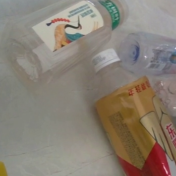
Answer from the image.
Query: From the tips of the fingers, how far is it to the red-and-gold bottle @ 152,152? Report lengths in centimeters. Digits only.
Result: 10.5
